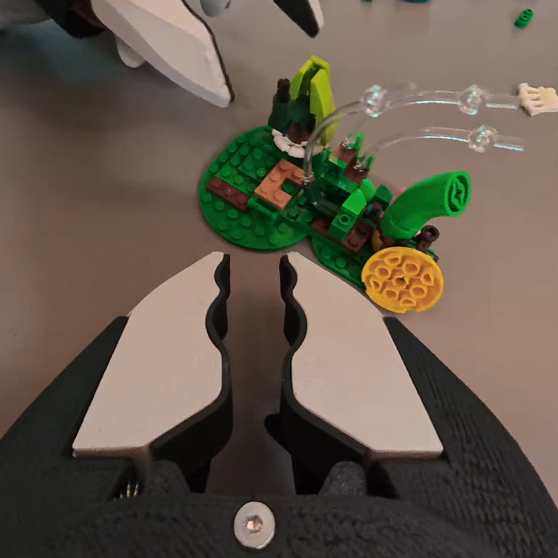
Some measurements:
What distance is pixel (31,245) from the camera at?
approx. 162 mm
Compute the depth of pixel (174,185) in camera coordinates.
approx. 182 mm
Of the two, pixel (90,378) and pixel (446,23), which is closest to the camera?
pixel (90,378)
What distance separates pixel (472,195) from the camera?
approx. 195 mm
